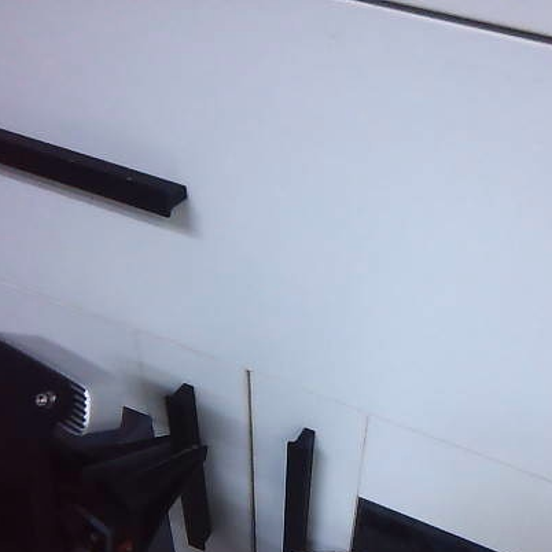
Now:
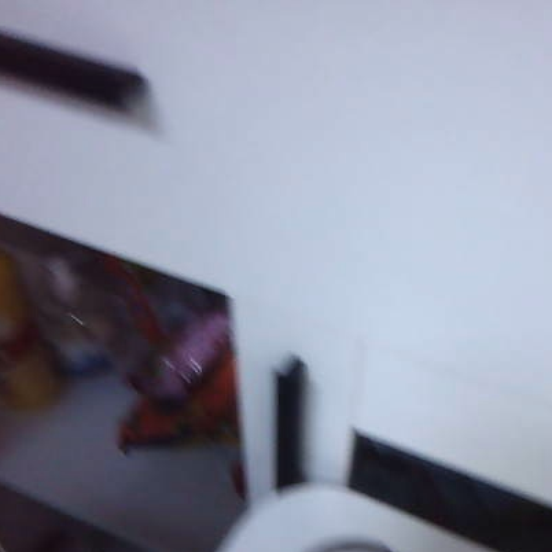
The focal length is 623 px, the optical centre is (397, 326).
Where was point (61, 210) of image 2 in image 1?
[102, 298]
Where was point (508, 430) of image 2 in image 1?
[500, 496]
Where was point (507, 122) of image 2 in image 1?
[489, 233]
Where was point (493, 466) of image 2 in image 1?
[488, 531]
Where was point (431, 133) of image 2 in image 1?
[427, 240]
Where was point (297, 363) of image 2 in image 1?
[308, 434]
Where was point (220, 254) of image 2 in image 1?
[243, 337]
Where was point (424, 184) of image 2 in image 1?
[422, 281]
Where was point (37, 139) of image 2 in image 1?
[88, 238]
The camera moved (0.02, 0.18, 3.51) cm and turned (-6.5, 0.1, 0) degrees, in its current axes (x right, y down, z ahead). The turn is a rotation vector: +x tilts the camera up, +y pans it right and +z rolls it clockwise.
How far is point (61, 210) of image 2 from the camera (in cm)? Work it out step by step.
Match in image 1: (102, 298)
Lens distortion: small
Corrected for the turn = (102, 298) rotated by (6.5, -0.1, 0) degrees = (97, 226)
Disparity in x = 97 − 61 = 36 px
Pixels from centre = 97 − 397 = -300 px
Depth = (focal length × move right − pixels from centre × move ahead) ÷ disparity = (623 × 0.02 − (-300) × 3.51) ÷ 36 = (12.46 − (-1053)) ÷ 36 = 1065.46 ÷ 36 = 29.6 cm
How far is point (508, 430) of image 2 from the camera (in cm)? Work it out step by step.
Match in image 1: (500, 496)
Lens distortion: small
Corrected for the turn = (500, 496) rotated by (6.5, -0.1, 0) degrees = (496, 422)
Disparity in x = 496 − 508 = -12 px
Pixels from centre = 496 − 397 = 99 px
Depth = (focal length × move right − pixels from centre × move ahead) ÷ disparity = (623 × 0.02 − 99 × 3.51) ÷ (-12) = (12.46 − 347.49) ÷ (-12) = -335.03 ÷ (-12) = 27.9 cm
